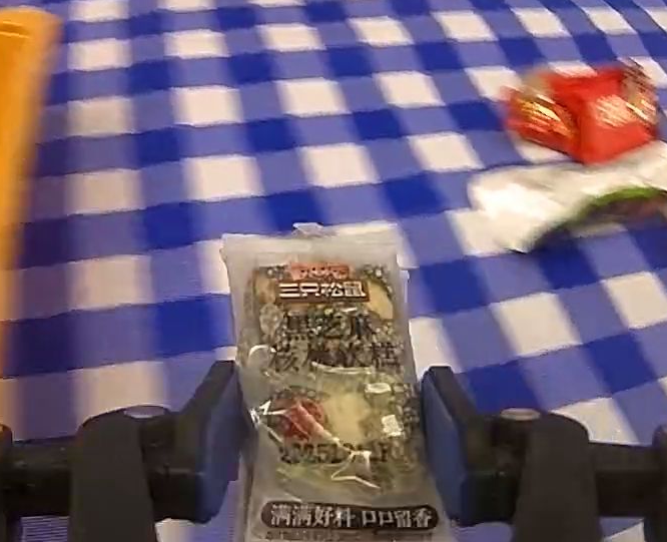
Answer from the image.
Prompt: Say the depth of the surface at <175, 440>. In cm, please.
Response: Approx. 10.2 cm

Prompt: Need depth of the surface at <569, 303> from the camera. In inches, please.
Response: Approx. 12.4 in

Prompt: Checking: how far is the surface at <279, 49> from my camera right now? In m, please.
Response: Approx. 0.419 m

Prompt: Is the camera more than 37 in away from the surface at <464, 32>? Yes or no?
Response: No

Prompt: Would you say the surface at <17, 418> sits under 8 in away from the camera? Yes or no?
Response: No

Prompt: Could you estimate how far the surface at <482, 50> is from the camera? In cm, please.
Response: Approx. 43.9 cm

